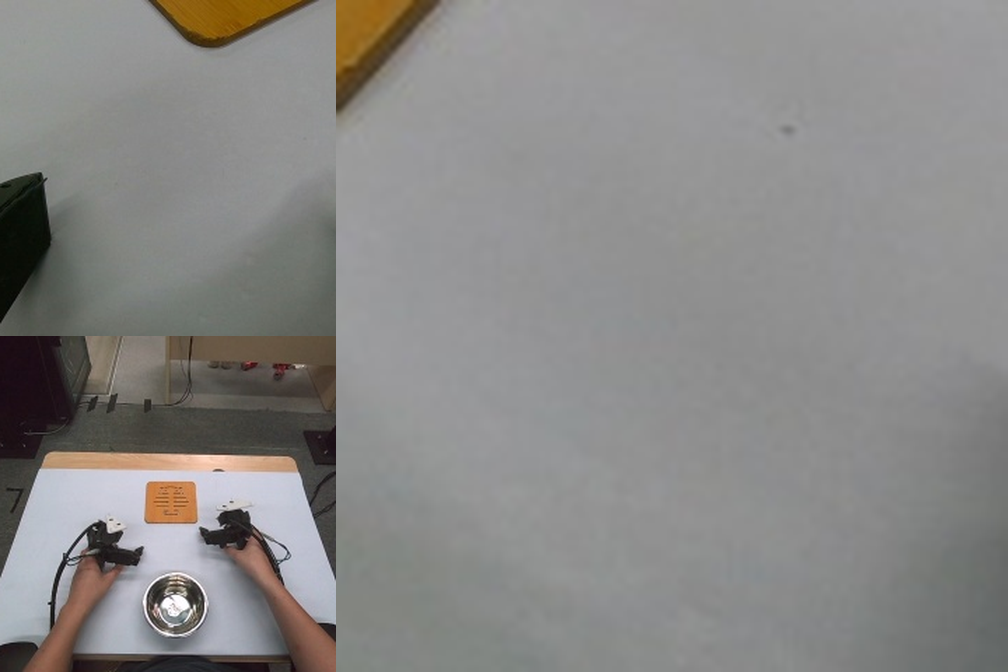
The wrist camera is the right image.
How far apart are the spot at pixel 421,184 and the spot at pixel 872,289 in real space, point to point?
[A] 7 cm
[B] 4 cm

[B]

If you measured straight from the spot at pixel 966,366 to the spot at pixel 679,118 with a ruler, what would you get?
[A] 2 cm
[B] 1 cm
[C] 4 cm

[C]

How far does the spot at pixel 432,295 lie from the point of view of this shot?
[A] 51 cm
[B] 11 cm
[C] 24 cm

[B]

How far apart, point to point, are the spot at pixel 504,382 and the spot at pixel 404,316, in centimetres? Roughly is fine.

1 cm

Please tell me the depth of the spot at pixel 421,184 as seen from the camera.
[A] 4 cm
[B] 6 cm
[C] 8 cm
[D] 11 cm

[D]

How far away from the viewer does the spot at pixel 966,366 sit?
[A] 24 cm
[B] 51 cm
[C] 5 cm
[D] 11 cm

[D]

